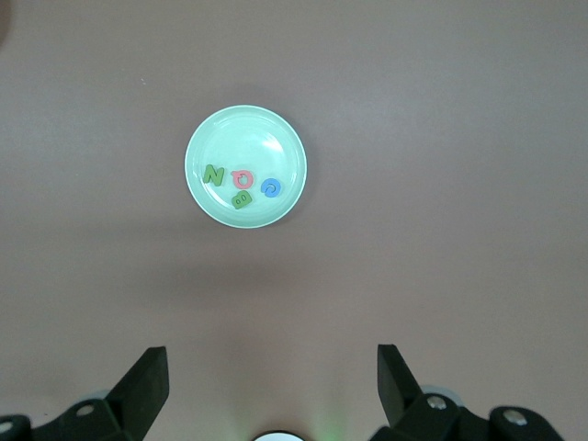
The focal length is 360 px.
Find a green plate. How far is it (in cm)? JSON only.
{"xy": [245, 158], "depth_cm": 59.7}
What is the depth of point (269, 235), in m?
0.622
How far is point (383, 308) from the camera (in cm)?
63.8
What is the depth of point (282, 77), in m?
0.577
